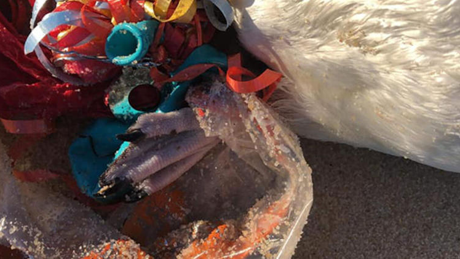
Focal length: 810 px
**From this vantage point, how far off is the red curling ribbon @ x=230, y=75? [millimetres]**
368

